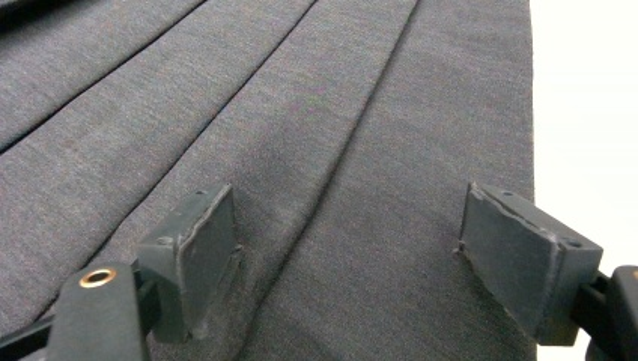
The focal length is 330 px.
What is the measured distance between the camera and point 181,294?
62mm

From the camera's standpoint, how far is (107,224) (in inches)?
3.72

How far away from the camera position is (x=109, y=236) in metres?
0.093

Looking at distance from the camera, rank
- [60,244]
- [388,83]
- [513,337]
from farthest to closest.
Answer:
[388,83]
[60,244]
[513,337]

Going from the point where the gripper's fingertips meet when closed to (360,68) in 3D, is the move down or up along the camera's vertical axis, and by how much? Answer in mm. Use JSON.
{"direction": "up", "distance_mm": 54}

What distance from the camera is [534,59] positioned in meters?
0.138

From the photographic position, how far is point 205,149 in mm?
119

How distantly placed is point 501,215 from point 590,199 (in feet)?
0.204

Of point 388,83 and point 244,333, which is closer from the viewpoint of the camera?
point 244,333

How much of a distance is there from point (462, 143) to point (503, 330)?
0.065 meters

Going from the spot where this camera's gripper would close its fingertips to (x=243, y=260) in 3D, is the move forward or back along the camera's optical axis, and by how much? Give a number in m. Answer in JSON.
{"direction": "back", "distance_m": 0.025}

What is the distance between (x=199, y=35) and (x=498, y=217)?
0.493 ft

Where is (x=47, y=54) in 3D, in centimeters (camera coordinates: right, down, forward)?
(-12.7, -5.9, 15.3)

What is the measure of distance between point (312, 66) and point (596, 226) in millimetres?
118

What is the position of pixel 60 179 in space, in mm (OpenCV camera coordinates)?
(-93, 0, 117)

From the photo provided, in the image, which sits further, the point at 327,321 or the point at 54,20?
the point at 54,20

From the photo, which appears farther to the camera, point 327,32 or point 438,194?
point 327,32

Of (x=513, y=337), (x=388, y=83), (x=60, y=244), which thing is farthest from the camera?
(x=388, y=83)

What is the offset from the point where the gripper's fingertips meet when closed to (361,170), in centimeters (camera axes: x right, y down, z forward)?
(0.6, -1.0, 0.2)

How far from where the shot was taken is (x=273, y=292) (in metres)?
0.096

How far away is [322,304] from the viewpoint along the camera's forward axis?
9.3 cm

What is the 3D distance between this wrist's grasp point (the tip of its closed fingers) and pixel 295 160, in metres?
0.022

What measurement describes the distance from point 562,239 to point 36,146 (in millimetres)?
169

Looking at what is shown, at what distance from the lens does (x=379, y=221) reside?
0.105 metres

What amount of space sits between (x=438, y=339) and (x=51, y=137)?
0.508ft

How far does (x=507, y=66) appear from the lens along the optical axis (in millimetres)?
136

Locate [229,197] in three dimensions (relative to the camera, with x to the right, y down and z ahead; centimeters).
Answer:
(-2.3, 0.5, 8.5)
